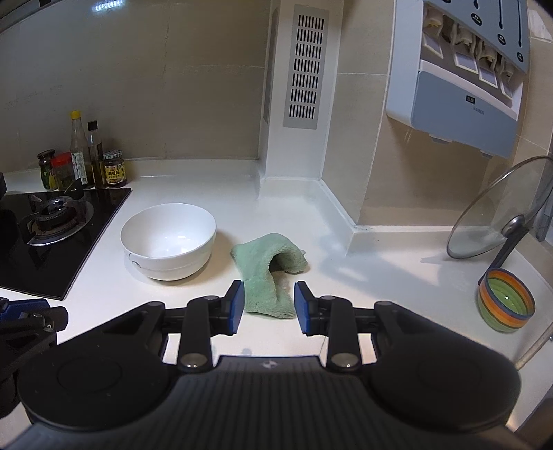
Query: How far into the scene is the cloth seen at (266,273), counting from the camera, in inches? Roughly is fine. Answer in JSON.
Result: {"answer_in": 13}
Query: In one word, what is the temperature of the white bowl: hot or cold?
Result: Unknown
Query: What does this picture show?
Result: A black gripper reaches over a white kitchen counter that holds a white bowl, a green cloth, a hob and some bottles and jars.
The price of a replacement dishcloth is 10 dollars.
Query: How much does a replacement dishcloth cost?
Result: 10 dollars
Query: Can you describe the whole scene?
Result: This is a kitchen counter with a white worktop and beige tiled walls. A black hob with bottles and jars behind it is on the left, a white bowl and a crumpled green cloth are in the middle, and a striped bowl and a clear lid are on the right. A blue and grey unit hangs on the wall at the upper right, and a black gripper fills the bottom of the view.
